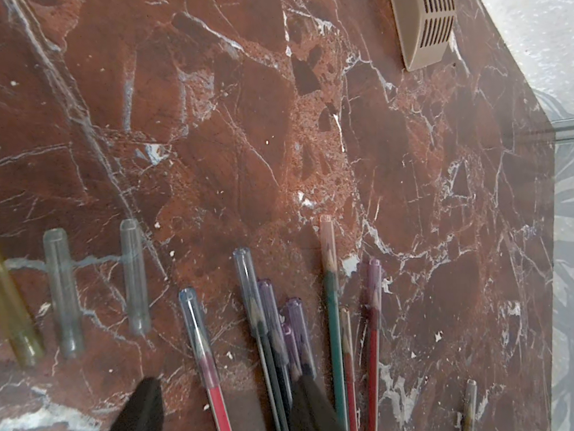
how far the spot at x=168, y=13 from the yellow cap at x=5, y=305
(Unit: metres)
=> 0.14 metres.
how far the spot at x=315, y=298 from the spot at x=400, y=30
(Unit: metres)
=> 0.24 metres.
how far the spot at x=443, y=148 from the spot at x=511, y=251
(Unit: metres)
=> 0.22 metres.
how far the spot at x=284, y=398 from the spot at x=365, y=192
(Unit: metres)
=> 0.15 metres.
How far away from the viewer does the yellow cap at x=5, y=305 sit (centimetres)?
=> 13 centimetres.
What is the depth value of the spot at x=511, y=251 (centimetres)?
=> 57 centimetres.
